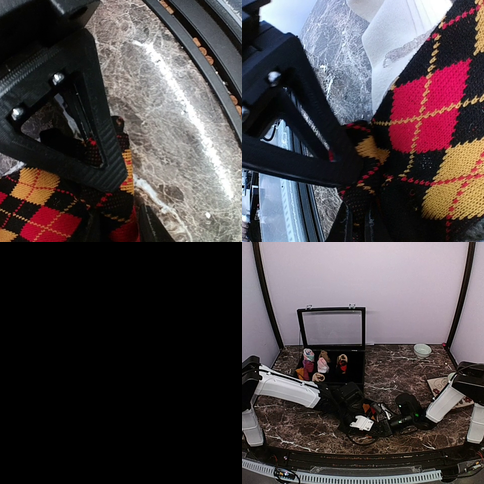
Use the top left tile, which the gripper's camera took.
Input: What horizontal-and-vertical displacement aligns the gripper with the argyle sock near 19,206? Use a full sentence.
Output: In the wrist camera view, aligning the jaws with the argyle sock near 19,206 takes a move of 0.079 m to the left and 0.020 m down.
Input: fingertips to the argyle sock near 19,206, forward component along the approach axis only? Use a full sentence.
Output: For the fingertips to be even with the argyle sock near 19,206, the arm must advance 0.011 m.
